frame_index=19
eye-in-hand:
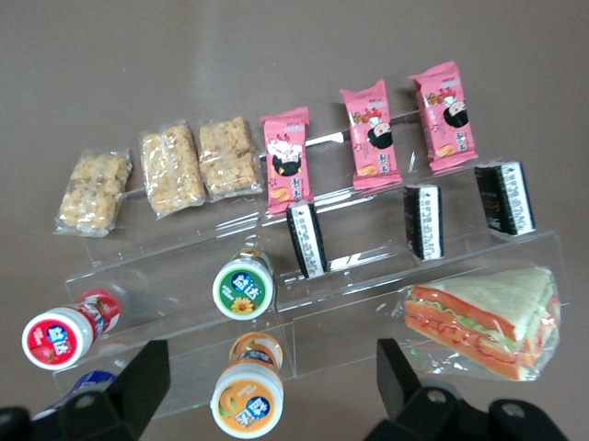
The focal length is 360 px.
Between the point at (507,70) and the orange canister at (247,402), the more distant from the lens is the point at (507,70).
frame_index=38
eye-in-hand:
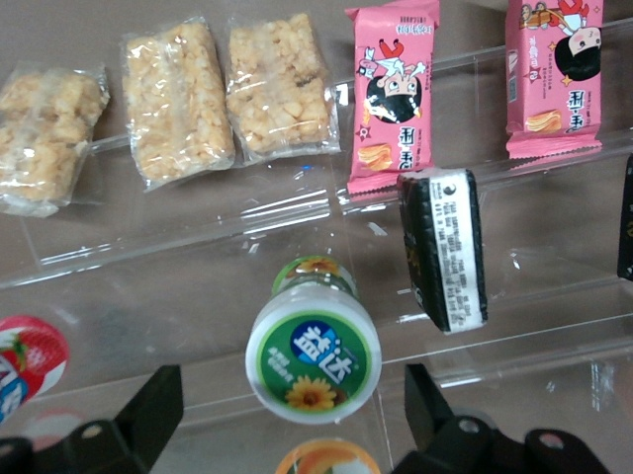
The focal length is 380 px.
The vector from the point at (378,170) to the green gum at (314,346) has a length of 134 millimetres.
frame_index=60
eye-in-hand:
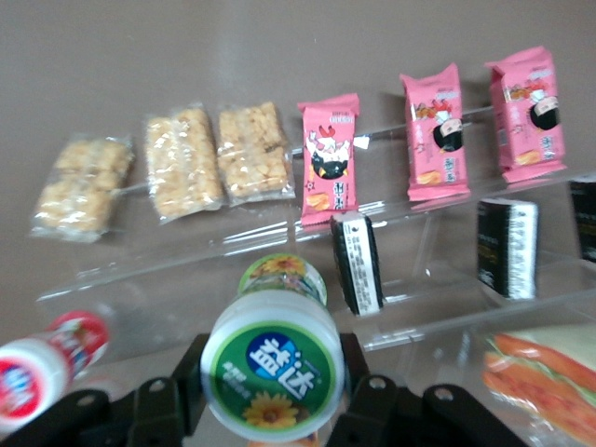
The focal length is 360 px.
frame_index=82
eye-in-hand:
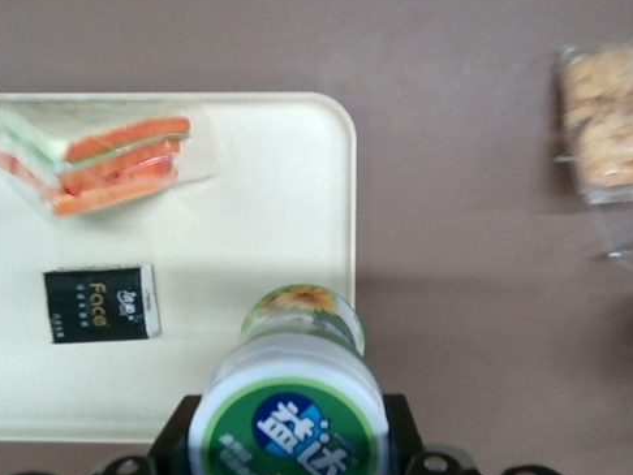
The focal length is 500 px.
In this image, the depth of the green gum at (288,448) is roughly 129 millimetres.
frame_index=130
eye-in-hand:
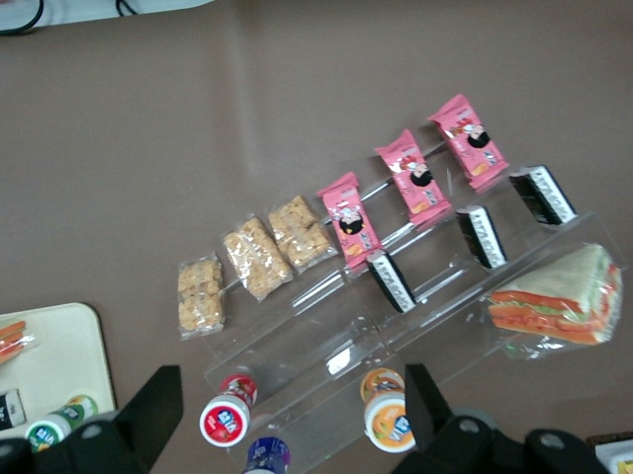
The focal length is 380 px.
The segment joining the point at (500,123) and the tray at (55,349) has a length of 783 millimetres.
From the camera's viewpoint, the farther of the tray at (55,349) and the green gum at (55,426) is the tray.
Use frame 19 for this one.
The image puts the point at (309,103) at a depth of 473 millimetres.
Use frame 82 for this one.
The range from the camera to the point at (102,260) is 387 millimetres.
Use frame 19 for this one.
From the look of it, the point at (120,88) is 465 millimetres from the camera.
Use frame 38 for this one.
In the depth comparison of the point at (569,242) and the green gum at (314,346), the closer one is the green gum at (314,346).
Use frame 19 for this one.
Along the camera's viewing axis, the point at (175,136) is 446 millimetres out.
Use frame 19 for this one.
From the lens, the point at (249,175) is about 423 millimetres away.
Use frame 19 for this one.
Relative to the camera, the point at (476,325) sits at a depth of 276 millimetres.
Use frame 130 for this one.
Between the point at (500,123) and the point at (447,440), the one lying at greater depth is the point at (500,123).
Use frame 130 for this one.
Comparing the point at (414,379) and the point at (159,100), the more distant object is the point at (159,100).
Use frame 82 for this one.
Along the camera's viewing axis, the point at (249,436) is 128 millimetres out.
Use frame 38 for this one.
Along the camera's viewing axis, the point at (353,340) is 148 millimetres out.
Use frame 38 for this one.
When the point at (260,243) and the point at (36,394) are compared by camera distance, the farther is the point at (260,243).
